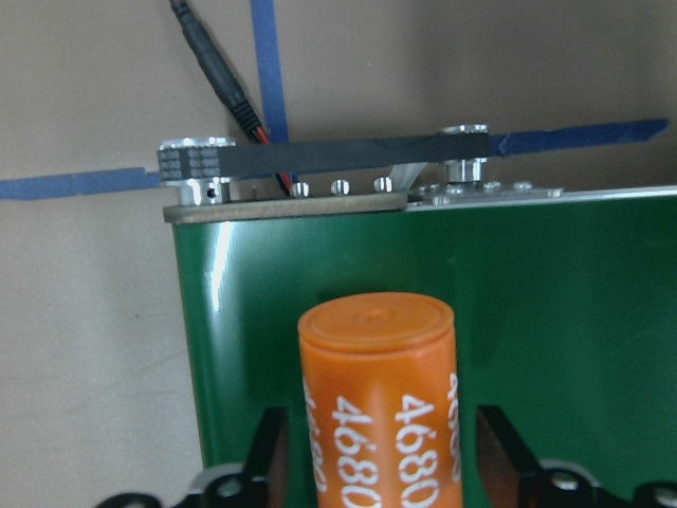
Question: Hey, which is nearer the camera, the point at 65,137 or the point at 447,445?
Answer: The point at 447,445

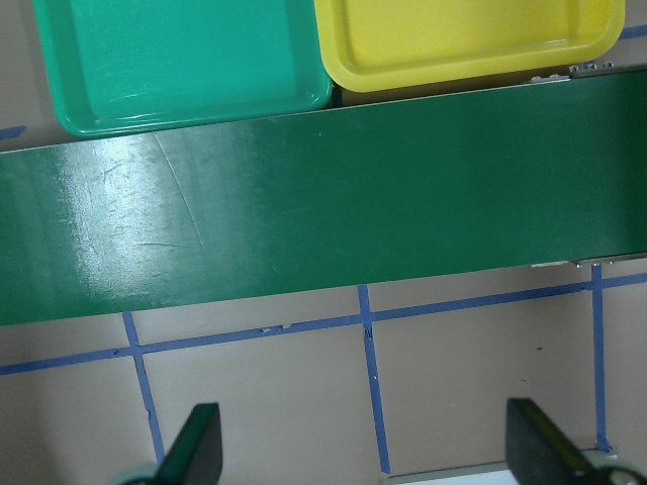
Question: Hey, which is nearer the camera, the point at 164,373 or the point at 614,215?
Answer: The point at 614,215

